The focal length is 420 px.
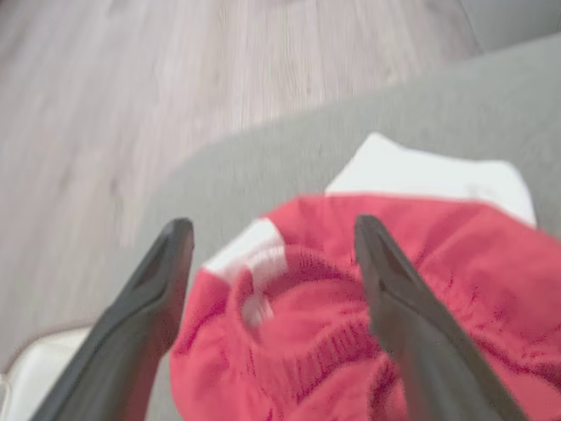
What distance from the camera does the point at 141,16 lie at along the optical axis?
1.305m

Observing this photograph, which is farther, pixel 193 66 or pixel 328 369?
pixel 193 66

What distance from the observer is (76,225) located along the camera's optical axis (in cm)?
91.1

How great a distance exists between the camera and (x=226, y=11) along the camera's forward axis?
1.142 meters

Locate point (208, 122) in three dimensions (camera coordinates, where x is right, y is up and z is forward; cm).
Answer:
(-16.3, 20.0, 93.4)

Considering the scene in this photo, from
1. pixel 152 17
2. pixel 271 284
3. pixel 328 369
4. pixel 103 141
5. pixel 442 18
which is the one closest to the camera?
pixel 328 369

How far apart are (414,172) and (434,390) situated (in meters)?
0.170

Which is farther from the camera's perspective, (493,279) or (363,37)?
(363,37)

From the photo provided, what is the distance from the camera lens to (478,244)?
6.20 inches

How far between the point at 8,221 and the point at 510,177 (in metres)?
1.125

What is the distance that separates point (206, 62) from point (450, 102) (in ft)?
2.956

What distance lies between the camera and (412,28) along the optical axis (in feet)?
2.817

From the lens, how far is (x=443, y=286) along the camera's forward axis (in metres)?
0.165

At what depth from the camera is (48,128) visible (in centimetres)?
116.2

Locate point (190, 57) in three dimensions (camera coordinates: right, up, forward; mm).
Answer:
(-239, 409, 1085)

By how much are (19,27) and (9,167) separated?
0.908 metres

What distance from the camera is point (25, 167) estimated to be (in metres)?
1.101

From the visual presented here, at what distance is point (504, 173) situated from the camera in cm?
20.3

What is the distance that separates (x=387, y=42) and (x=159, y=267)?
0.895 meters

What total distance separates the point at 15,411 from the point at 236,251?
1.851 ft

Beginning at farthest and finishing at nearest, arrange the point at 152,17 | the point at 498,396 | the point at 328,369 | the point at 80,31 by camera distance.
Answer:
1. the point at 80,31
2. the point at 152,17
3. the point at 328,369
4. the point at 498,396

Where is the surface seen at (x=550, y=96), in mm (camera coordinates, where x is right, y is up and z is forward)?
(149, 63, 227)

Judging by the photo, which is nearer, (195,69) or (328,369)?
(328,369)
